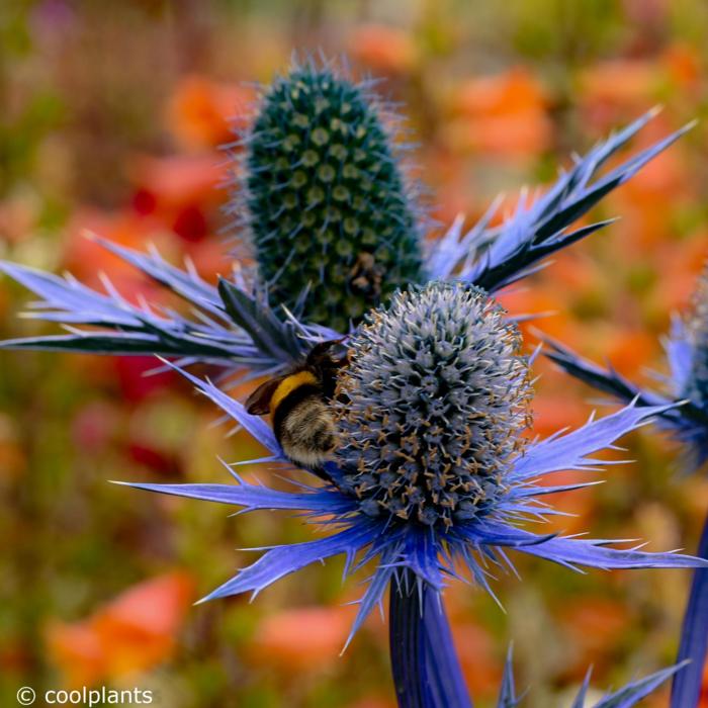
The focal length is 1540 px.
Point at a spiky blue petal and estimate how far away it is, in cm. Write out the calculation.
Pixel: (541, 217)
Edges: (432, 276), (689, 126)
Span in pixels = sqrt((689 - 432)^2 + (276 - 126)^2) = 298 px
Real span ≈ 4.0 cm
Distance from the camera = focal length * real span / span in pixels = 1540 * 4.0 / 298 = 20.7 cm
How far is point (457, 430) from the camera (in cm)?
18.8
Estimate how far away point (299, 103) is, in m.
0.22
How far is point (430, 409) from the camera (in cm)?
18.6
